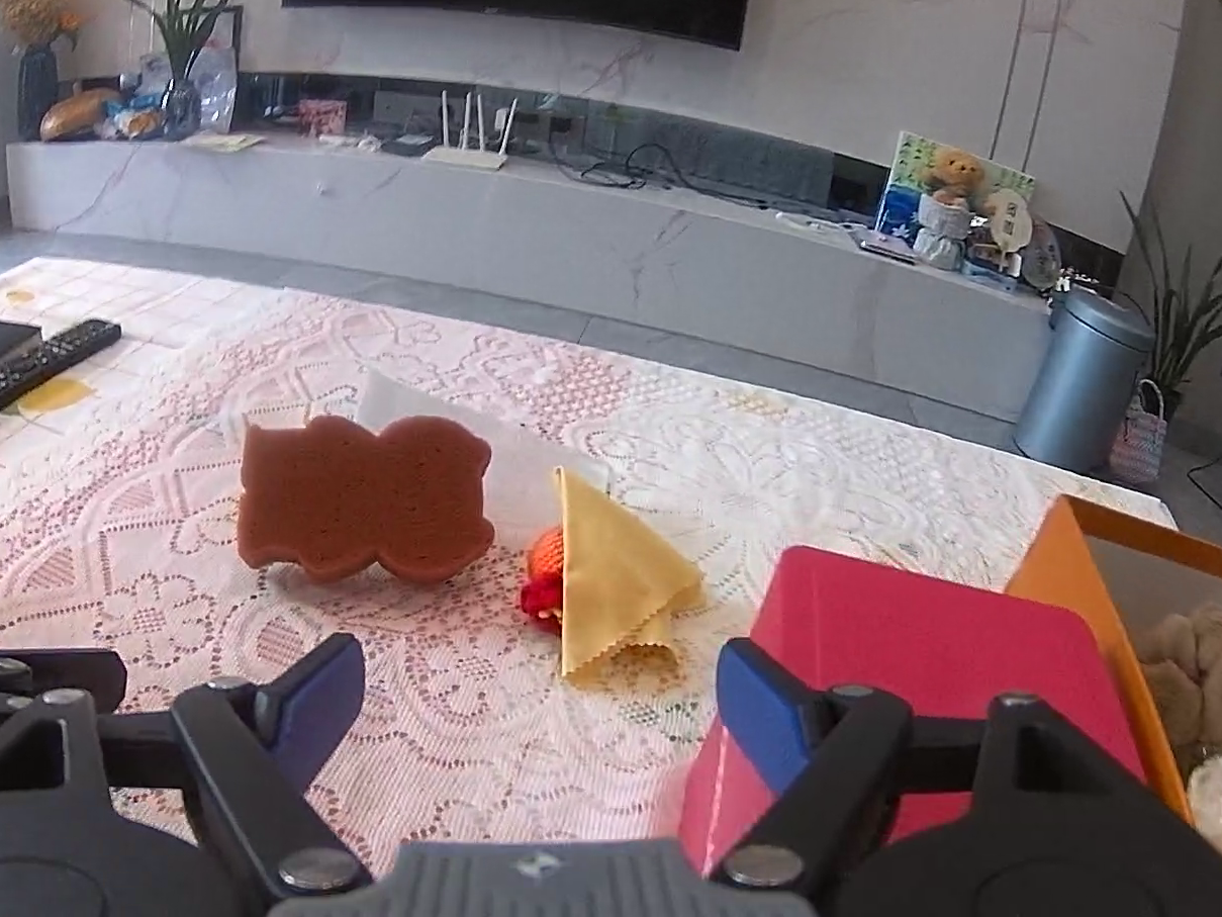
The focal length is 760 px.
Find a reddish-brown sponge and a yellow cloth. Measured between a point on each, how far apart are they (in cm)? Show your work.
Reddish-brown sponge: at (334, 496), depth ≈ 32.6 cm
Yellow cloth: at (626, 579), depth ≈ 31.7 cm
Difference across the image ≈ 13.2 cm
Depth difference = 32.6 - 31.7 = 0.9 cm
Total distance = sqrt(difference across the image^2 + depth difference^2) = sqrt(13.2^2 + 0.9^2) = 13.2 cm
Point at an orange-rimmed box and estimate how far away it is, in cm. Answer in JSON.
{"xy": [1120, 570], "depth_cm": 27.7}
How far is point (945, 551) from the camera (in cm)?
42.1
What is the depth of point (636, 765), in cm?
27.7
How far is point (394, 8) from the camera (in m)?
1.62
